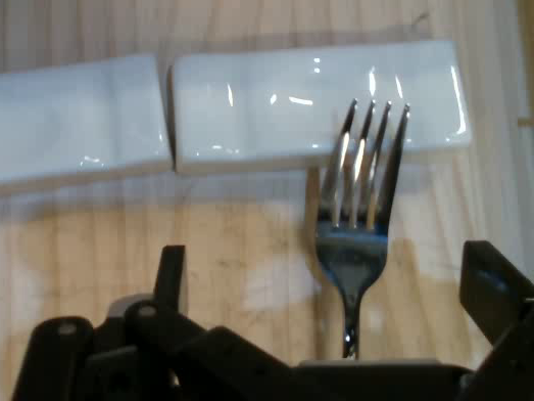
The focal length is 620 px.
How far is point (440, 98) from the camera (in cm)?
22.4
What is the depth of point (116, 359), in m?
0.12
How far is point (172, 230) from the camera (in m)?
0.23
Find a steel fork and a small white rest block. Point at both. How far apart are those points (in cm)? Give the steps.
Steel fork: at (353, 221), depth ≈ 22.0 cm
Small white rest block: at (264, 109), depth ≈ 22.0 cm
Gap across the image ≈ 5.1 cm
Depth gap = 22.0 - 22.0 = 0.0 cm
Distance = √(gap across the image² + depth gap²) = √(5.1² + 0.0²) = 5.1 cm
